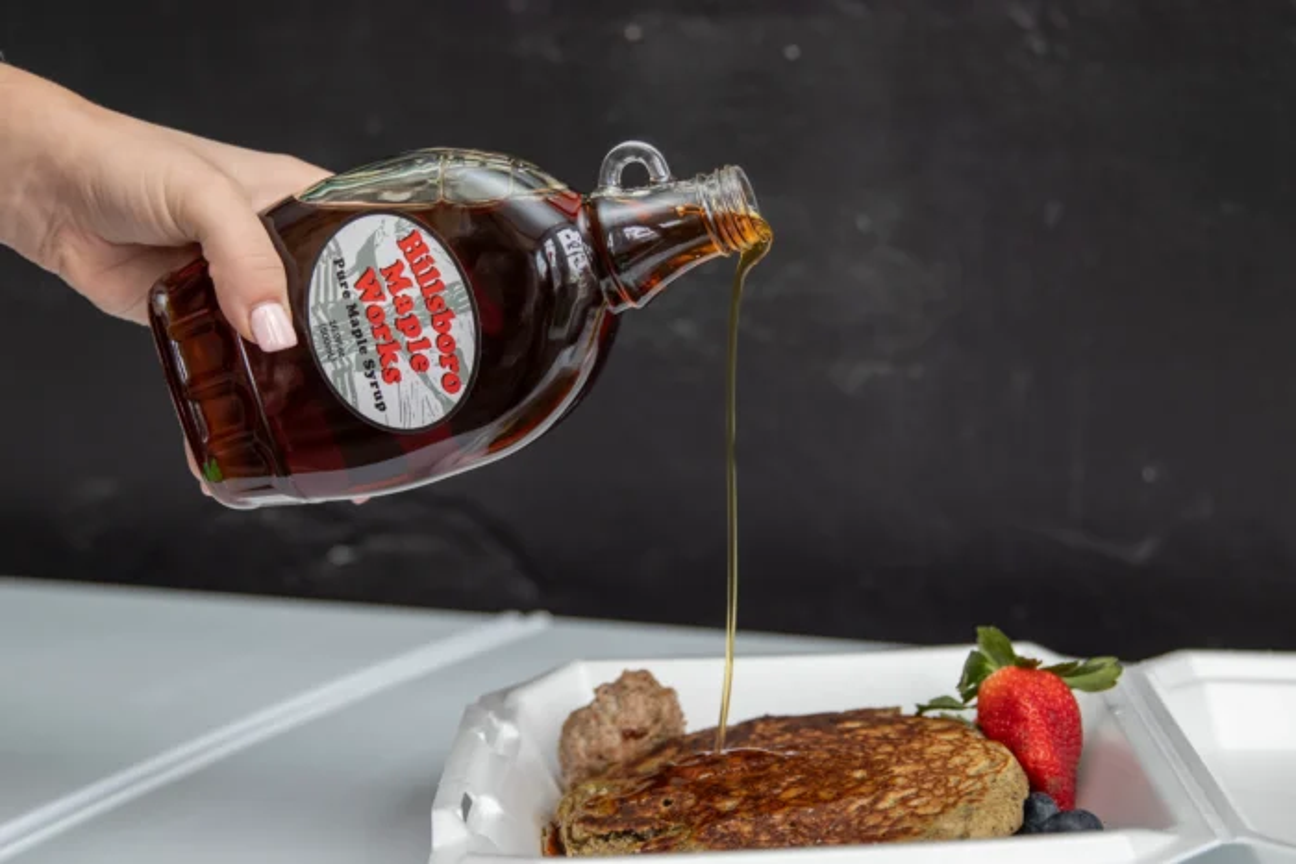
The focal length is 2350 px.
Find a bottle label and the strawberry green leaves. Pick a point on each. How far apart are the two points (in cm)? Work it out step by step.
Bottle label: at (393, 322), depth ~ 69.8 cm
Strawberry green leaves: at (1008, 657), depth ~ 82.1 cm
Gap in the image plane ~ 23.0 cm
Depth gap = 82.1 - 69.8 = 12.3 cm
Straight-line distance = sqrt(gap in the image plane**2 + depth gap**2) = sqrt(23.0**2 + 12.3**2) = 26.1 cm
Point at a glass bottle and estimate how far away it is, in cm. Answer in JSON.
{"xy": [428, 315], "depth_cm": 70.0}
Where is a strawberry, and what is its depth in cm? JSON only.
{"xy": [1030, 709], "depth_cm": 77.8}
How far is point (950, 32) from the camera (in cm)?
108.1
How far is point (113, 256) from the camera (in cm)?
84.0
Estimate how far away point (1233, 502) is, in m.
1.085
